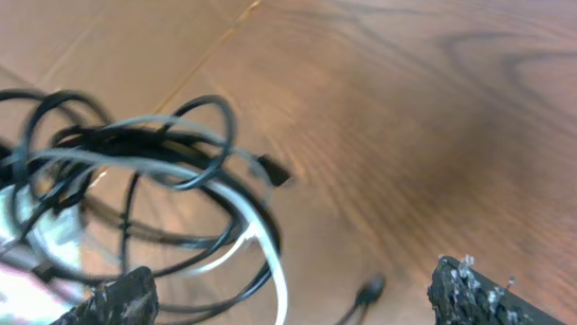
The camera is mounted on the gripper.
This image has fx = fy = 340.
the surface at (16,40) camera depth ... 25.4 inches
camera-to-surface at (555,206) distance ... 11.2 inches
more distant of the surface at (7,57) / the surface at (426,287) ... The surface at (7,57)
distance the surface at (555,206) to the surface at (426,287) ... 5.0 inches
distance from the surface at (32,321) to the surface at (5,294) ... 5.2 inches
direct distance the surface at (16,40)–the surface at (166,284) ... 21.6 inches
depth at the surface at (166,284) ... 20.1 inches
